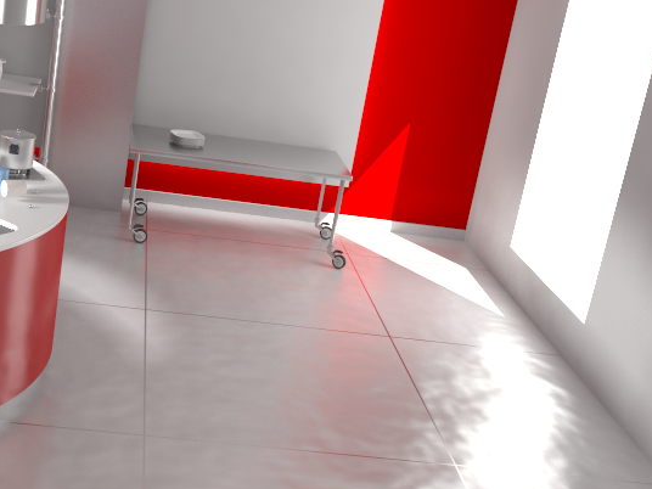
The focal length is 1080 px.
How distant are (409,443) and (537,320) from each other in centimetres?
221

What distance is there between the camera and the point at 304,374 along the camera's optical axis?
19.4 feet

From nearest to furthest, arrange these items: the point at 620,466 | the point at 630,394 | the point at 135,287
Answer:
the point at 620,466 → the point at 630,394 → the point at 135,287

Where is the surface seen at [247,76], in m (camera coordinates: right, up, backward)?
(-0.58, 1.24, -7.91)

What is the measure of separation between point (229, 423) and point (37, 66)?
3622 millimetres

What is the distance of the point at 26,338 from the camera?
4840 millimetres

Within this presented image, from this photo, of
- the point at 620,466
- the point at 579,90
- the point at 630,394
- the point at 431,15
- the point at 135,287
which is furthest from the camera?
the point at 431,15

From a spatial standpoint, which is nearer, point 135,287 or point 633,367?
point 633,367

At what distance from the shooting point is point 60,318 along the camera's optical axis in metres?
6.02

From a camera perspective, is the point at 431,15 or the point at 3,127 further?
the point at 431,15

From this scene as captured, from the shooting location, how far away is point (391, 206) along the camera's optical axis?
28.7 ft

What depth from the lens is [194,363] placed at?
5.79 metres

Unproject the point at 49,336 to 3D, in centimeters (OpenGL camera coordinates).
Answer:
(-134, -45, -518)

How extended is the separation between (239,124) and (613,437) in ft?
11.8

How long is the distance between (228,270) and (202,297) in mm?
572

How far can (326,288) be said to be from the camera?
23.8ft

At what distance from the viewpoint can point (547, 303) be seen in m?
7.17

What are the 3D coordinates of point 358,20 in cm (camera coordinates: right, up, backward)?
(23, 165, -790)

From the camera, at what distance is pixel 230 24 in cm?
777

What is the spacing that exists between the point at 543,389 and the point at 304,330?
142 centimetres

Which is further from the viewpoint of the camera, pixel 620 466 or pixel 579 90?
pixel 579 90

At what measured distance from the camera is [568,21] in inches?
293

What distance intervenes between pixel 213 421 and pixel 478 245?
3.88 metres
